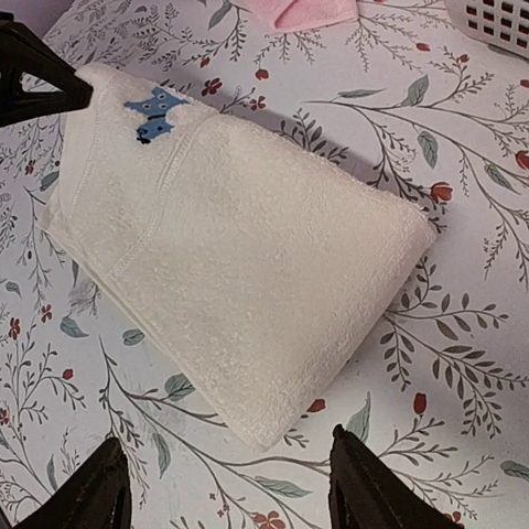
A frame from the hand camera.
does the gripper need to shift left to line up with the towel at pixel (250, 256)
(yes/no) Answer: No
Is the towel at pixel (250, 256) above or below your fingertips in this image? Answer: Above
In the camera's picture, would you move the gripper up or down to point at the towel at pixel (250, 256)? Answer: up
